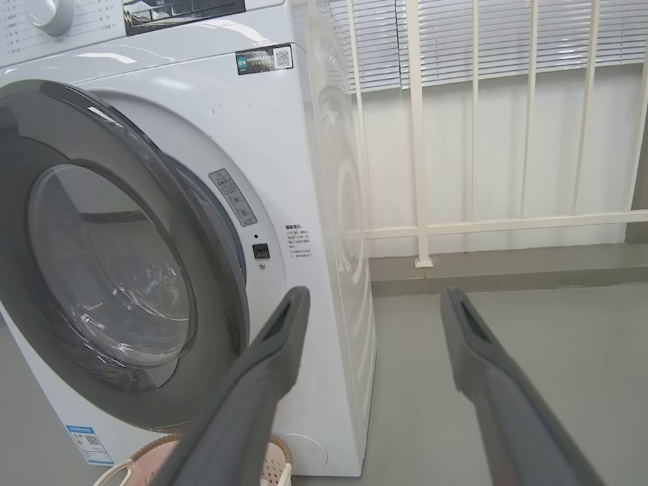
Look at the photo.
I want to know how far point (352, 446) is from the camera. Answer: 553 millimeters
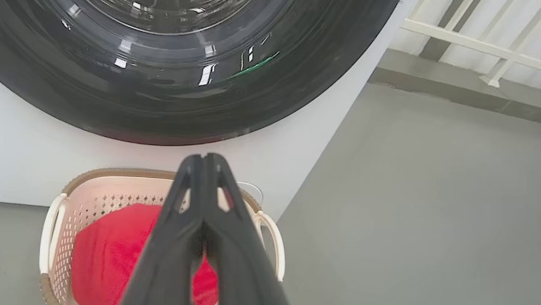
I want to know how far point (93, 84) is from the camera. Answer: 395 millimeters
